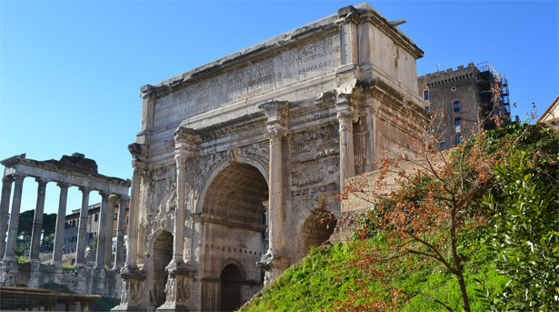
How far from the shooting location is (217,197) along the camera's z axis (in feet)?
76.0

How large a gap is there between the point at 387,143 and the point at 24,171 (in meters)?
28.7

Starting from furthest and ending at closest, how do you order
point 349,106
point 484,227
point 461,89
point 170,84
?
point 461,89
point 170,84
point 349,106
point 484,227

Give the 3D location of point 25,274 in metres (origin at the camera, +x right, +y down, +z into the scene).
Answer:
(-16.72, 7.79, 37.47)

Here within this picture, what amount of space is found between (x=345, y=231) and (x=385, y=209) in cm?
227

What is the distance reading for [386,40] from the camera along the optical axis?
67.5 ft

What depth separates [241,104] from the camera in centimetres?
2234

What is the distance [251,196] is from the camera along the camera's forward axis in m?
24.6

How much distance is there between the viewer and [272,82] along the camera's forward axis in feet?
70.9

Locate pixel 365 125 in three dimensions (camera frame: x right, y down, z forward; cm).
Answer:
(281, -100, 1847)

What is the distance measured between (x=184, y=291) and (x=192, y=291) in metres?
0.31

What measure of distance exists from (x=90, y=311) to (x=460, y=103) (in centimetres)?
3537

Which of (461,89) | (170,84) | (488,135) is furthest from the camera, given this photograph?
(461,89)

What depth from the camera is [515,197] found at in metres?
6.64

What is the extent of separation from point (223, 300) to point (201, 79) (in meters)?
9.32

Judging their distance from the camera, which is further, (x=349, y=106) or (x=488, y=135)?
(x=349, y=106)

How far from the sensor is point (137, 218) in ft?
81.9

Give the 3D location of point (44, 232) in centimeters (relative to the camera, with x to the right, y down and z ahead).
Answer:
(-3050, 993, 7394)

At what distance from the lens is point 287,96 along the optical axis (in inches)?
818

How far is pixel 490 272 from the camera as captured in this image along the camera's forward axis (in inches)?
396

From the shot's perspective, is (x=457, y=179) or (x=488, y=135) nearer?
(x=457, y=179)

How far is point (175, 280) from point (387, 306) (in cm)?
1461

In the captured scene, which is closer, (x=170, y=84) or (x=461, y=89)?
(x=170, y=84)
